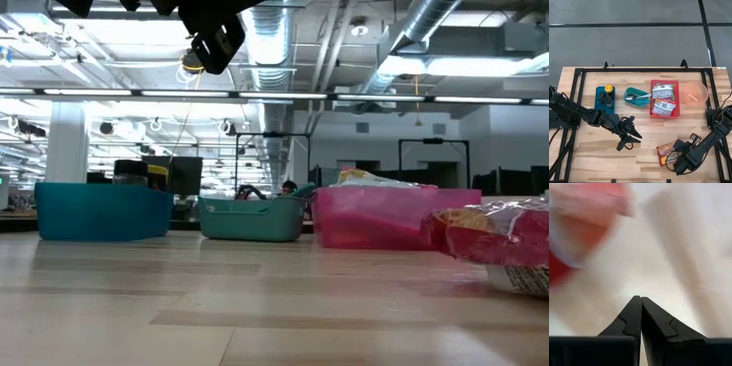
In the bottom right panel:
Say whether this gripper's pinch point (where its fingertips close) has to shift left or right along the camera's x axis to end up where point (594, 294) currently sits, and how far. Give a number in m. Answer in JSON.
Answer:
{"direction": "left", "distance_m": 0.033}

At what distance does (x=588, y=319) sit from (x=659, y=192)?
10.1 centimetres

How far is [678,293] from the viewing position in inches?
5.70

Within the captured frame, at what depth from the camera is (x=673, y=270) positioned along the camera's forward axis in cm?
13.6

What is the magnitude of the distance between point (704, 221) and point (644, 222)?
53mm

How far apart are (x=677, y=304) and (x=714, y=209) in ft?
0.274

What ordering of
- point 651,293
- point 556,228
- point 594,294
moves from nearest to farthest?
1. point 556,228
2. point 594,294
3. point 651,293

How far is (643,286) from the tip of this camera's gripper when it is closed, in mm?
21

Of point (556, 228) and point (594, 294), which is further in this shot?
point (594, 294)

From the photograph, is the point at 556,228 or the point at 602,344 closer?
the point at 602,344

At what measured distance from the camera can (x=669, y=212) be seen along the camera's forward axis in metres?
0.120

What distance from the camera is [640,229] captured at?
0.114 m

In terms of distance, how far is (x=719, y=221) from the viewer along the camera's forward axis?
0.142m

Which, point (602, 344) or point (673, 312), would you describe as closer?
point (602, 344)

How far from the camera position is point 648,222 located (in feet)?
0.379

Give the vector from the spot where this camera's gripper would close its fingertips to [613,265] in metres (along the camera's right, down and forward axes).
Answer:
(-0.019, -0.026, 0.003)

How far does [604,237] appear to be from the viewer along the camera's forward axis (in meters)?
0.104

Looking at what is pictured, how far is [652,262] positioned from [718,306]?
92 millimetres

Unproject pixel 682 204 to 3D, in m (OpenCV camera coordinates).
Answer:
(0.031, -0.051, 0.123)

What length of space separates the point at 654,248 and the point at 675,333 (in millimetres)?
74

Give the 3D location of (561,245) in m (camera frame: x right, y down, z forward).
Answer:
(-0.046, -0.017, 0.092)

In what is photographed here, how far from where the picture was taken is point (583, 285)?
0.107 meters

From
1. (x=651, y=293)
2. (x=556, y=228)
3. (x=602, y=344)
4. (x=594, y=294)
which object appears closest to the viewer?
(x=602, y=344)

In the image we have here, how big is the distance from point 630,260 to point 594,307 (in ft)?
0.137

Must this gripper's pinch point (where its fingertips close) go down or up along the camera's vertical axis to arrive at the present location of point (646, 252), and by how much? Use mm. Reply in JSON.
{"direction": "up", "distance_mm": 35}

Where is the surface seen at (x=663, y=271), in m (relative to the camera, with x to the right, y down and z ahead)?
(0.018, -0.003, 0.132)

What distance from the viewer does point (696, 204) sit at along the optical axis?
12.9 centimetres
